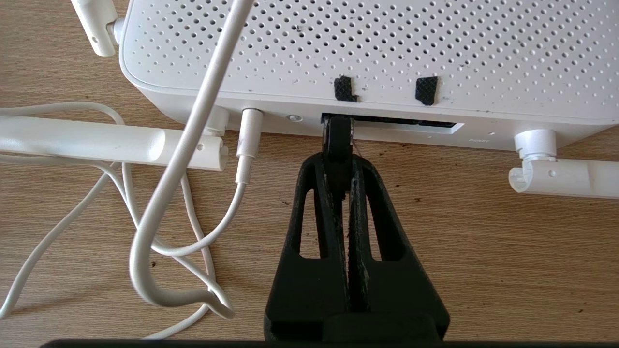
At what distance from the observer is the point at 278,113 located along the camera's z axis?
123 mm

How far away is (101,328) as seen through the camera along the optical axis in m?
0.125

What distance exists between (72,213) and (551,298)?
8.06 inches

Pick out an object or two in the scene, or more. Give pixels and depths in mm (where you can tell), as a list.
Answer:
- router [367, 48]: 115 mm
- ethernet cable [337, 140]

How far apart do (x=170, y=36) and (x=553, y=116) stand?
14.3cm

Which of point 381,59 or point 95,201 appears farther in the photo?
point 95,201

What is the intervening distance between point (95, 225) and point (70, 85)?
0.235 feet

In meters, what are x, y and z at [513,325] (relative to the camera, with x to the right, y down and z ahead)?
(0.083, 0.061, 0.128)

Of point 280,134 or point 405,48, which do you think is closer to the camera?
point 405,48

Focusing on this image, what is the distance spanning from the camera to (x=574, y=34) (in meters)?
0.116

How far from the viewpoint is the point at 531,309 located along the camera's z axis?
129 mm

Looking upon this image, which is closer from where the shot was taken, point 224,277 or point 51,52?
point 224,277

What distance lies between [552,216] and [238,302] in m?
0.141

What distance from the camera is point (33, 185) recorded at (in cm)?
13.8

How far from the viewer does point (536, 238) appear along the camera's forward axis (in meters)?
0.136

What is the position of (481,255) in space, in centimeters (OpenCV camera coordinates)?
(7.3, 3.3, 13.4)

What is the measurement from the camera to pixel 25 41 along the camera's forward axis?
0.510 feet

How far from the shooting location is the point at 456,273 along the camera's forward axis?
132mm
